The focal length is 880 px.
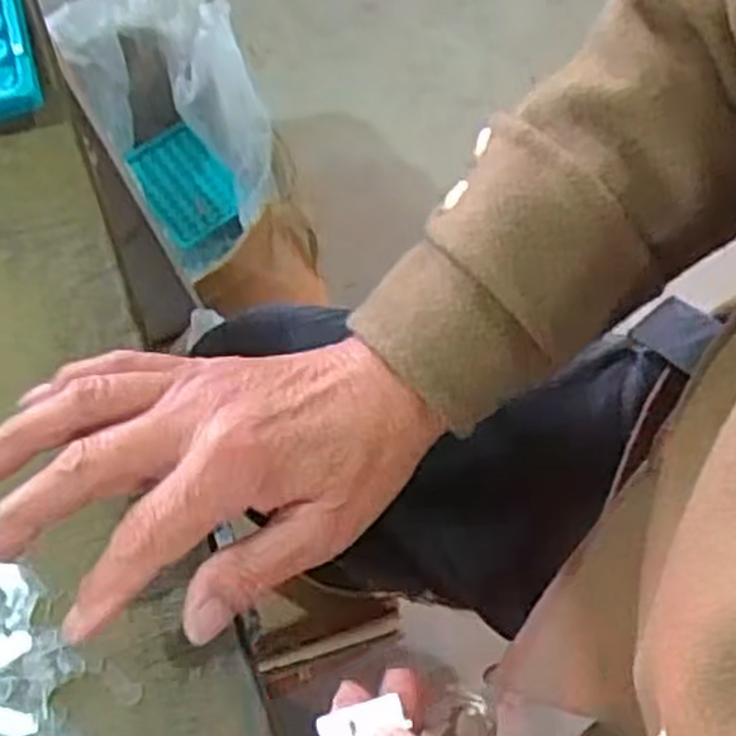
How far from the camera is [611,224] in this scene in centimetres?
32.0

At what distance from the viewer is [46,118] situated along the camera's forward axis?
0.430 meters

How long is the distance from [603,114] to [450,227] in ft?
0.219

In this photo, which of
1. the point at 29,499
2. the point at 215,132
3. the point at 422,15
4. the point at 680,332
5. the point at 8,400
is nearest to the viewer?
the point at 29,499

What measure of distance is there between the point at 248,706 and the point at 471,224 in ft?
0.642

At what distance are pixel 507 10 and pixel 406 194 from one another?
35.2 centimetres

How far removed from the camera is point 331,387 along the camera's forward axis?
31.7cm

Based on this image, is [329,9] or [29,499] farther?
[329,9]

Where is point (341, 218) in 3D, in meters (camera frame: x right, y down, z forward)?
(-0.031, -0.187, 1.207)

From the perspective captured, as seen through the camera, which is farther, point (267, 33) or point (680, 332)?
point (267, 33)

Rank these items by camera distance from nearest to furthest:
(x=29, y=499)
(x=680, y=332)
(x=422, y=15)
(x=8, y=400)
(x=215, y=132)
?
(x=29, y=499), (x=8, y=400), (x=680, y=332), (x=215, y=132), (x=422, y=15)

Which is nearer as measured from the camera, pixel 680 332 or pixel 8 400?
pixel 8 400

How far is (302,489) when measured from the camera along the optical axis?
29.9 cm

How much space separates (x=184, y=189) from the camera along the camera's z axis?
101.8 centimetres

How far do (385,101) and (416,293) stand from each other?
100.0 cm

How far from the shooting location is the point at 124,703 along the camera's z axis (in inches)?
12.69

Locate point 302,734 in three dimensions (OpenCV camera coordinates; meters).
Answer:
(-0.076, 0.417, 0.960)

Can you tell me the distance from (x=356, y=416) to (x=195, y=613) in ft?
0.285

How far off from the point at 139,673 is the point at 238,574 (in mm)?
68

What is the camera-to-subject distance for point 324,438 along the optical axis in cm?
30.4

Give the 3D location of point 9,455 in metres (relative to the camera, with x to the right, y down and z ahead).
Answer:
(-0.120, 0.031, 0.306)

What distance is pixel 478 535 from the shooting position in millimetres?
459

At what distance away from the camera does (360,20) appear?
4.430 ft
